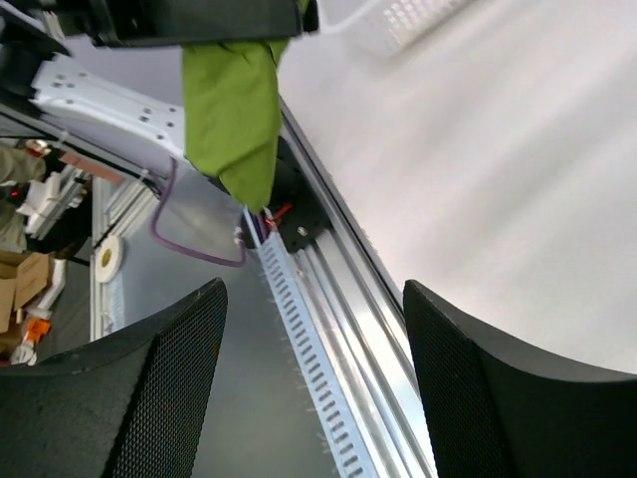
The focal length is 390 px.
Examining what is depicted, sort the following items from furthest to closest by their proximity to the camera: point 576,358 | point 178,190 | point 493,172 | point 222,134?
point 178,190
point 493,172
point 576,358
point 222,134

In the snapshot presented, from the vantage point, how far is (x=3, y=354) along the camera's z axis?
3546mm

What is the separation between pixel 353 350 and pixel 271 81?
297mm

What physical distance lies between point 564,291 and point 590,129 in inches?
5.58

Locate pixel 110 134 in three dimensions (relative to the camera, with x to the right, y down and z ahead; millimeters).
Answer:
(-377, -187, 697)

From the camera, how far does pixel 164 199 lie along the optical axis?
0.766 meters

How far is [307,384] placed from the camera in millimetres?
425

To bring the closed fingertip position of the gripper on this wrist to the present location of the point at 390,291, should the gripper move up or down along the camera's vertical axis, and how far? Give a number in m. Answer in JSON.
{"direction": "down", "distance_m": 0.036}

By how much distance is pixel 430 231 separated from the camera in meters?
0.394

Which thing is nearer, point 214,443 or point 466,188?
point 466,188

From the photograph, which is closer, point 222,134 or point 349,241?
point 222,134

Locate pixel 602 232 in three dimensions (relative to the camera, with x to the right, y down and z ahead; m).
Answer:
(0.220, -0.005, 0.300)

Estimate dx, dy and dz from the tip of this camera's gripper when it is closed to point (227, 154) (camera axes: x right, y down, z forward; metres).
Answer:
(-0.044, -0.060, 0.047)

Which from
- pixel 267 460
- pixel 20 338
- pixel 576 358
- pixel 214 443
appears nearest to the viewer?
pixel 576 358

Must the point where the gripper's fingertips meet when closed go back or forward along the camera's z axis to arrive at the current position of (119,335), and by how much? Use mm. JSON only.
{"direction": "back", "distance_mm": 60}

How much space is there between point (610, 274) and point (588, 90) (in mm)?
167

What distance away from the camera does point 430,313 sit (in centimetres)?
11.4

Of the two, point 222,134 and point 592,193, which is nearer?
point 222,134

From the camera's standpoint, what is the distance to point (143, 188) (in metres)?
0.866

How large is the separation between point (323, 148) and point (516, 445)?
1.625ft

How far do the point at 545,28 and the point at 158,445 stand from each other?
0.471 m

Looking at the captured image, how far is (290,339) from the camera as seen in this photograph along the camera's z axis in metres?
0.460

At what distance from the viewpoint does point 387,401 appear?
0.362m

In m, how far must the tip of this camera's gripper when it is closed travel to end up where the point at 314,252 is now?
0.333

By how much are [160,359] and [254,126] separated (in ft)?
0.424

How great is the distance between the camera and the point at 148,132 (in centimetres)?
43.3

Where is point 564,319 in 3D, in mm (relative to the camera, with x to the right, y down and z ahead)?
(189, 62, 297)
